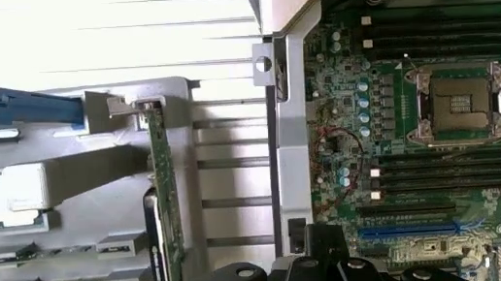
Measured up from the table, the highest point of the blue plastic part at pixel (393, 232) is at 3.0 centimetres.
